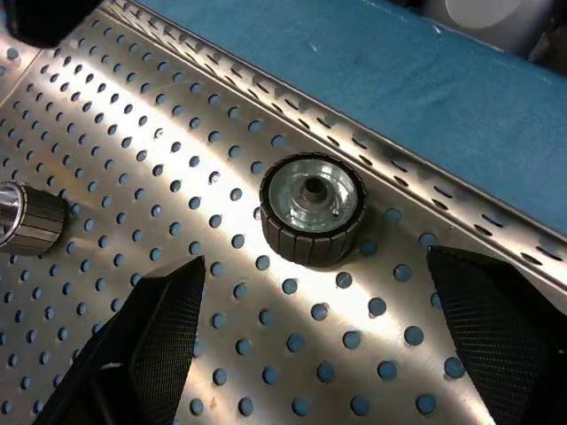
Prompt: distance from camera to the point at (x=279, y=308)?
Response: 19.2 centimetres

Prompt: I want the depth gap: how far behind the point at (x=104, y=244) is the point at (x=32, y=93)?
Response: 6.6 centimetres

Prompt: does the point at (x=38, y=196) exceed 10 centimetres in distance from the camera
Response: Yes

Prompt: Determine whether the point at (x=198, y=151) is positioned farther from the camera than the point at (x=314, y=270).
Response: Yes

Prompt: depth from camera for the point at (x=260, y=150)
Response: 21.7 centimetres

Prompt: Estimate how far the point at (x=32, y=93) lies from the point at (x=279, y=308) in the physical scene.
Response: 29.2 centimetres

